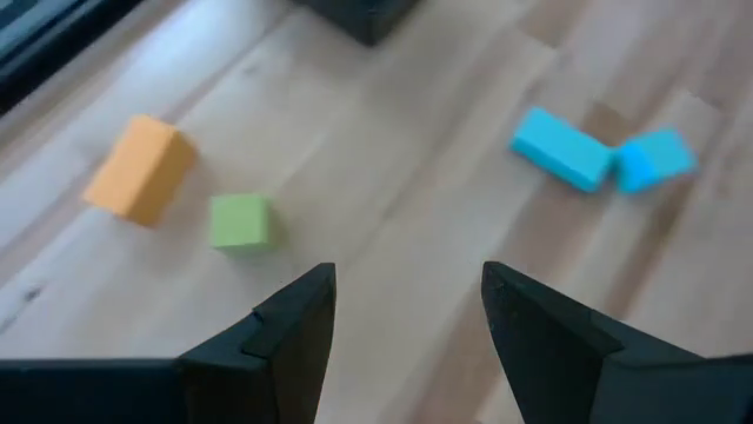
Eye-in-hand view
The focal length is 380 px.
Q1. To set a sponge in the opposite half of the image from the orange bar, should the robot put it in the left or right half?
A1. right

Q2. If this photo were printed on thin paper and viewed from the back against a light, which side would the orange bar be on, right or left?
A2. right

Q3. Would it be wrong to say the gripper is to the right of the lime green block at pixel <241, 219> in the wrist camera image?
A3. no

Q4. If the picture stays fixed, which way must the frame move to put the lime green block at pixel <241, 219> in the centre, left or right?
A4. left

